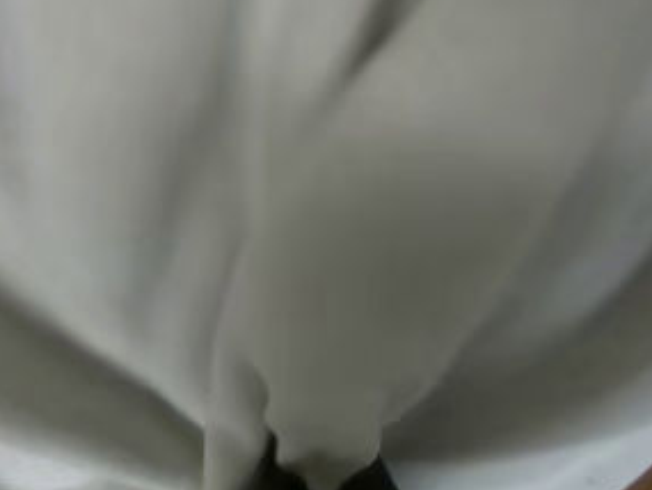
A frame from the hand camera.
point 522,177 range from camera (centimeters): 8.8
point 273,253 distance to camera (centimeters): 9.1
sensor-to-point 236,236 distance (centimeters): 9.1
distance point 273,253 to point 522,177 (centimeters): 3.1
